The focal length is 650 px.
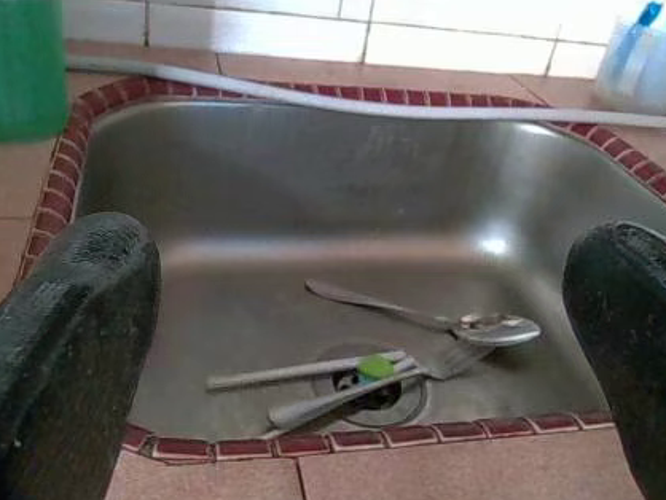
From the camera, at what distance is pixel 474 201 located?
56.2cm

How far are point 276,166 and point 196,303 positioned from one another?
12.1cm

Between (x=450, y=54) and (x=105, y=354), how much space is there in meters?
0.558

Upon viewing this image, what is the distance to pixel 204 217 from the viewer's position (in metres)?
0.501

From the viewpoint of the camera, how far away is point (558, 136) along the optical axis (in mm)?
525

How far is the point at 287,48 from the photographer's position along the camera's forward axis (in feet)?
1.764

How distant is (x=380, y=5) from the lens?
1.772 feet

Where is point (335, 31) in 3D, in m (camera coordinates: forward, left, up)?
(0.541, -0.001, 0.189)

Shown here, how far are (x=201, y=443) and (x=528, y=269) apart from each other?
16.09 inches

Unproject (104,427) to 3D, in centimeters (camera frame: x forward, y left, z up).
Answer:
(7.9, 2.8, -2.2)

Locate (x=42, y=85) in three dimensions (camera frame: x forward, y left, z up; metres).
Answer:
(0.342, 0.160, 0.090)

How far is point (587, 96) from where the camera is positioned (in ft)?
1.903

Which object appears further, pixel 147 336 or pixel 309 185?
pixel 309 185

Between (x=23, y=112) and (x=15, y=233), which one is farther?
(x=23, y=112)

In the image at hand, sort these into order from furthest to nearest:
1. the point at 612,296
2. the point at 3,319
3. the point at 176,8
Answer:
the point at 176,8 → the point at 612,296 → the point at 3,319

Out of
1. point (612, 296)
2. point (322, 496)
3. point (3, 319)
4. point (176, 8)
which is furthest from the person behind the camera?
point (176, 8)

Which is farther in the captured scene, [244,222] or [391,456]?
[244,222]

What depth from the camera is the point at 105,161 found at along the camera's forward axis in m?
0.410

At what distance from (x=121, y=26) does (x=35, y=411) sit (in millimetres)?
493

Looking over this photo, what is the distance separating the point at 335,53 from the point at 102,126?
228 mm

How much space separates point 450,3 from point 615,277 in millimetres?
520

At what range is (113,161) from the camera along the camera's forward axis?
42.2 centimetres

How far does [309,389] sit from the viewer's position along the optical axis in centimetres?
44.4
